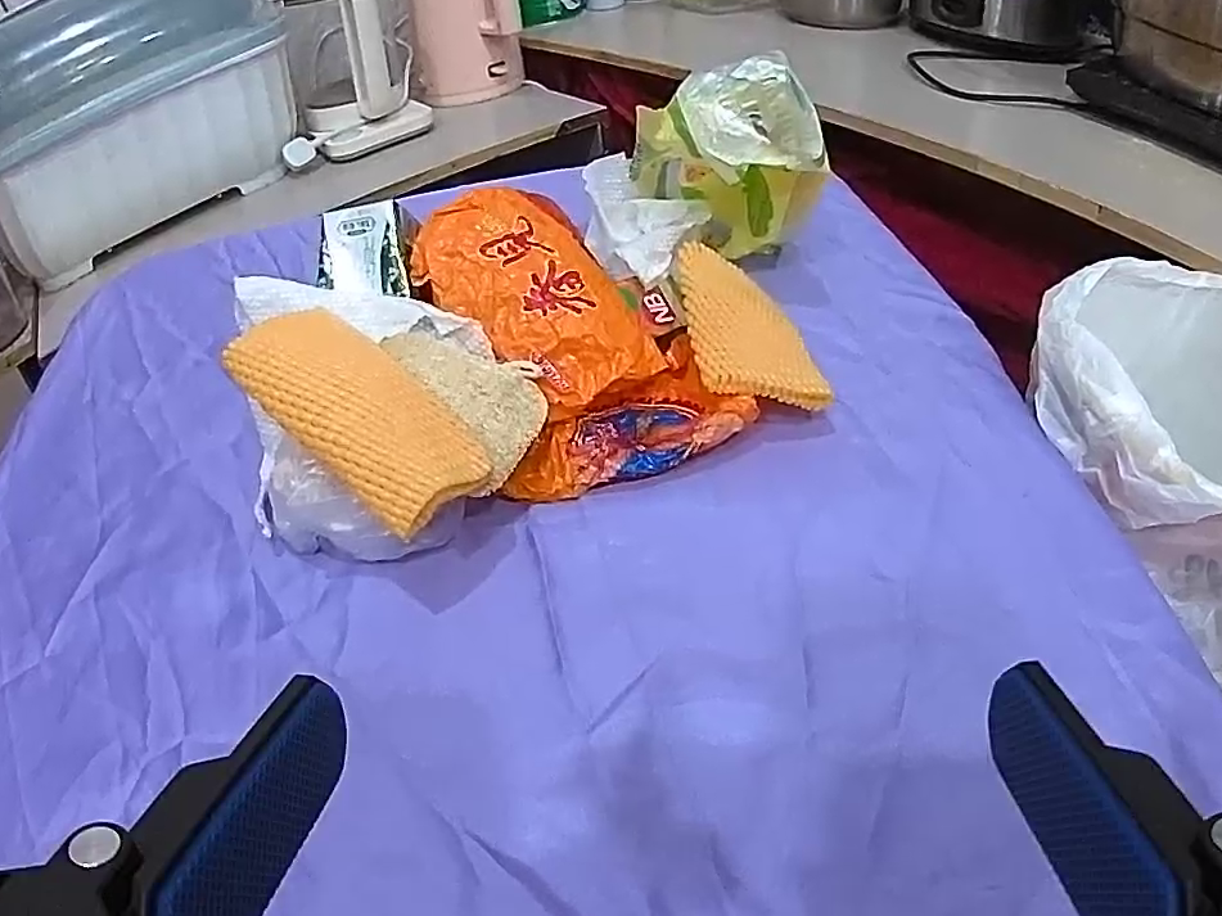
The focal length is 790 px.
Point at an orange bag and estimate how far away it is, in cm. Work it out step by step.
Pixel: (504, 260)
Edge pixels: (488, 336), (594, 259)
Apparent span = √((594 − 488)² + (336 − 259)²) = 131 px
Real span ≈ 6.8 cm
Depth = focal length × real span ÷ apparent span = 790 × 6.8 ÷ 131 = 41.0 cm
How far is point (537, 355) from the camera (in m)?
0.38
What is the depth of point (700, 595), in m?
0.33
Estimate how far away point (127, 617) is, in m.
0.32
